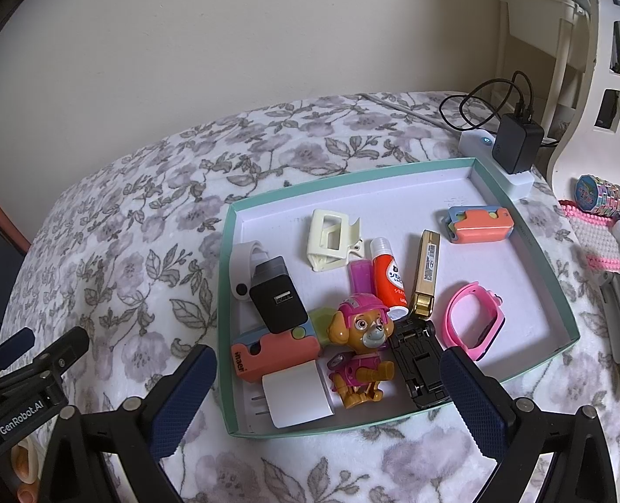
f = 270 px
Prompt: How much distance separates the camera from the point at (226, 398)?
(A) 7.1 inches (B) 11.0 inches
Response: A

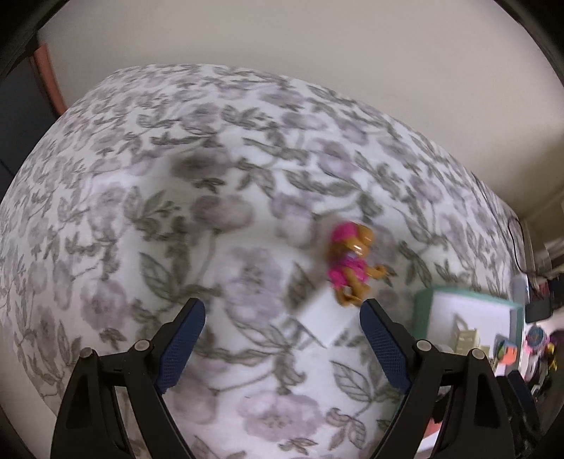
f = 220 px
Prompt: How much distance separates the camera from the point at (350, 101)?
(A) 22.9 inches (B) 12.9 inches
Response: B

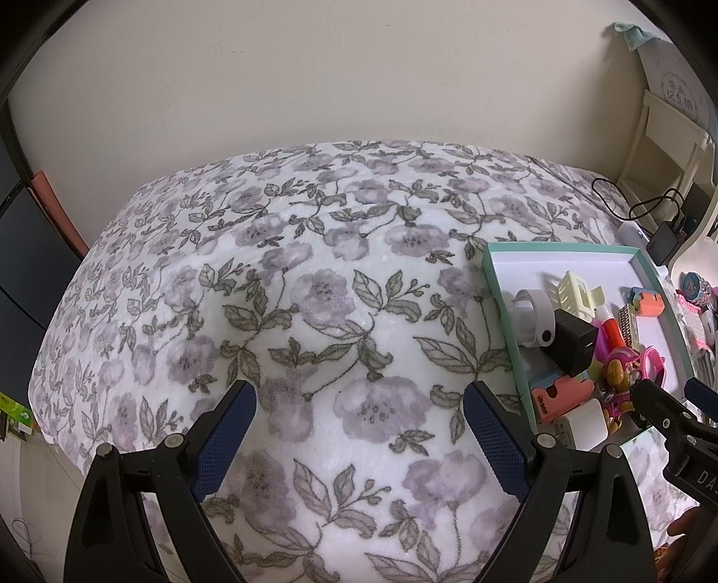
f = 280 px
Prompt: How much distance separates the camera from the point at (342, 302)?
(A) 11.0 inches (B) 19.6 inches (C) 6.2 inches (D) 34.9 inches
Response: A

